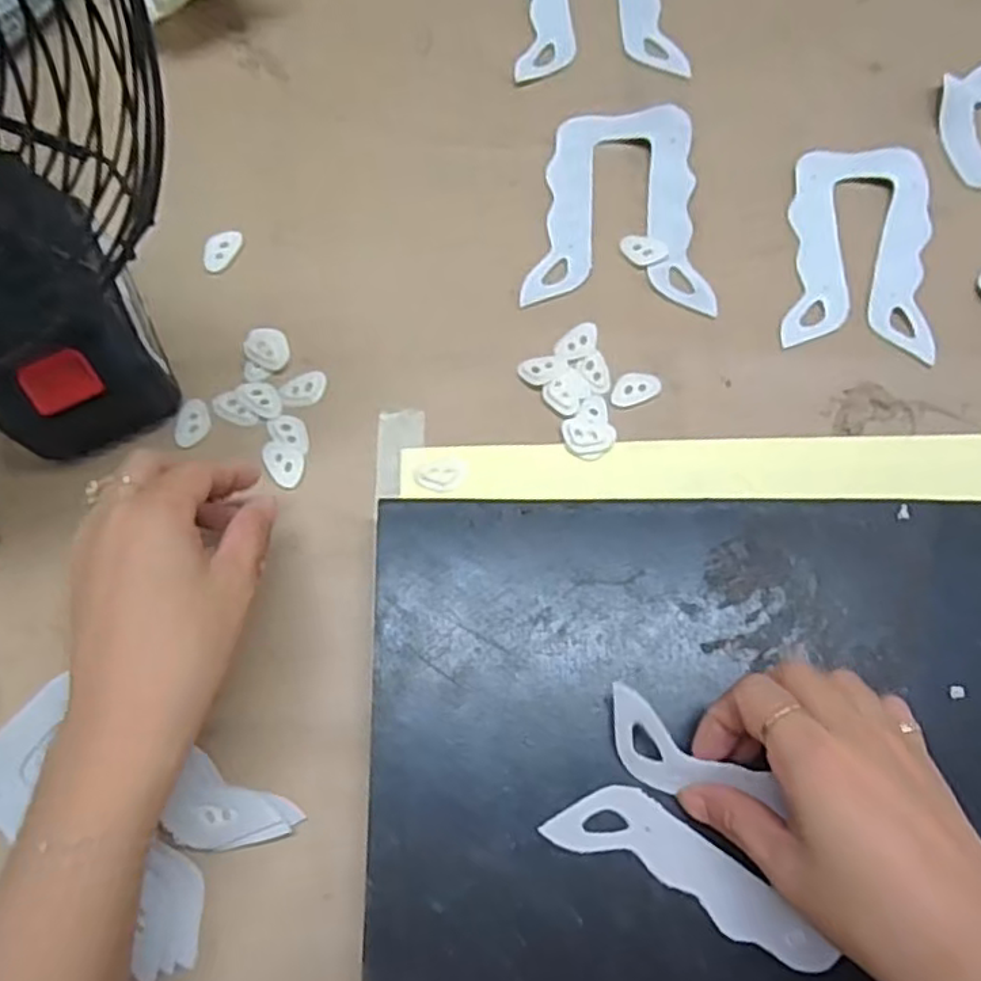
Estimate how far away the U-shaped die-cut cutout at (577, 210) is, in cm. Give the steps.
Edge pixels: (672, 105), (672, 303)
True size: about 10.7 cm
Size in the image = 303 - 105 = 198 px
Focal length: about 770 px
Distance from the camera = focal length * true size / size in the image = 770 * 10.7 / 198 = 41.6 cm
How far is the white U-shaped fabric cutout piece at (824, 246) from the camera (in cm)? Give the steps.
Edge pixels: (906, 150), (906, 355)
True size: about 11.0 cm
Size in the image = 355 - 150 = 205 px
Distance from the camera = focal length * true size / size in the image = 770 * 11.0 / 205 = 41.3 cm
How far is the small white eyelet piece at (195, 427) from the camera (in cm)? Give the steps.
Edge pixels: (191, 399), (191, 448)
True size: about 2.5 cm
Size in the image = 448 - 399 = 49 px
Distance from the camera = focal length * true size / size in the image = 770 * 2.5 / 49 = 39.3 cm
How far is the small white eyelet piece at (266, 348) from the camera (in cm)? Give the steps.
Edge pixels: (242, 350), (290, 350)
True size: about 2.5 cm
Size in the image = 290 - 242 = 48 px
Distance from the camera = focal length * true size / size in the image = 770 * 2.5 / 48 = 40.1 cm
